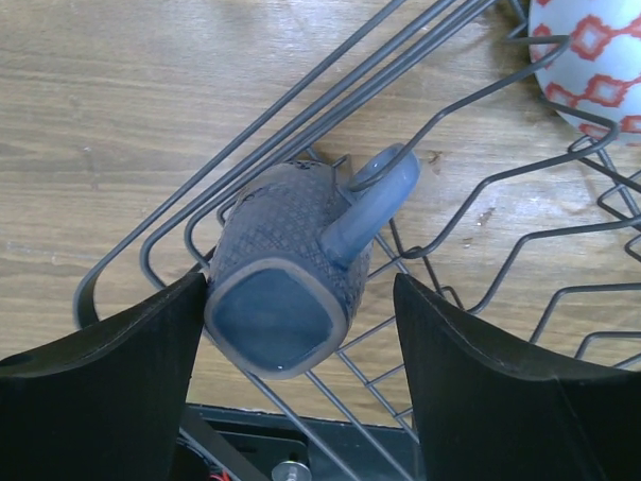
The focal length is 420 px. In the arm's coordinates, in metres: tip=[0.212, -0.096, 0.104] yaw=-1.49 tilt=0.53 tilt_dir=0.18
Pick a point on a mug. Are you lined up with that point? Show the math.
Mug: pixel (291, 258)
Where the gripper would land: (299, 283)
Gap right in the image ≈ -0.001 m
Gap up in the image ≈ 0.018 m
Image right, in the arm's axes = (cos(yaw), sin(yaw)) = (cos(-1.49), sin(-1.49)) = (0.081, -0.997)
Image up, in the arm's axes = (-sin(yaw), cos(yaw)) = (0.997, 0.081)
Move = gap right × image right + gap up × image up = -0.001 × (0.081, -0.997) + 0.018 × (0.997, 0.081) = (0.018, 0.002) m
Target = tip + move = (0.212, -0.096) + (0.018, 0.002) = (0.230, -0.094) m
Length of the move = √(0.018² + 0.002²) = 0.018 m
Lined up (within 0.02 m)? 0.018 < 0.02, so yes
